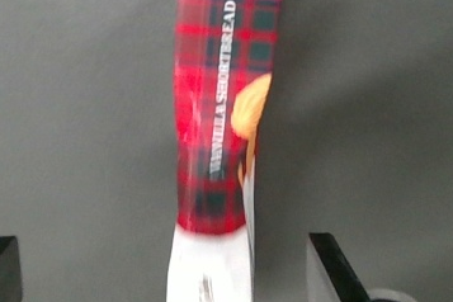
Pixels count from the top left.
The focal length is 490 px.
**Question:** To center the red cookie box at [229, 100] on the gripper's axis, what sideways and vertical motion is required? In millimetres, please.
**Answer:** right by 25 millimeters; up by 39 millimeters

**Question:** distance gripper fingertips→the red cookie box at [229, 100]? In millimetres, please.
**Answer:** about 60 millimeters

